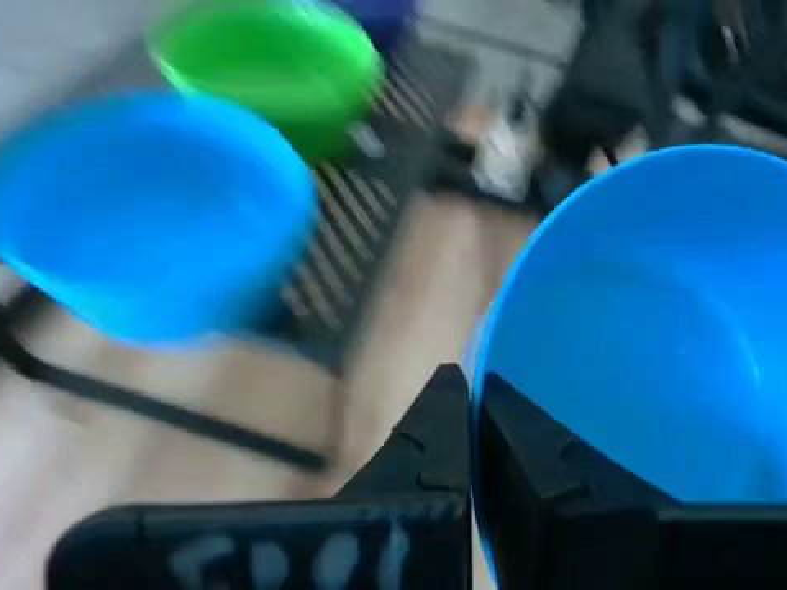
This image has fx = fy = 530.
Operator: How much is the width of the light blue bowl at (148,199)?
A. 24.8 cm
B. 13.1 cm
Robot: B
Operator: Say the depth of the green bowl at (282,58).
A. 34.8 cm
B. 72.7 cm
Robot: A
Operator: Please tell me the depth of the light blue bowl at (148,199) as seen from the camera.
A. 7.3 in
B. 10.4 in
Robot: B
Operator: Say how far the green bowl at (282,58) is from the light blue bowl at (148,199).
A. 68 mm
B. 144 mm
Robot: B
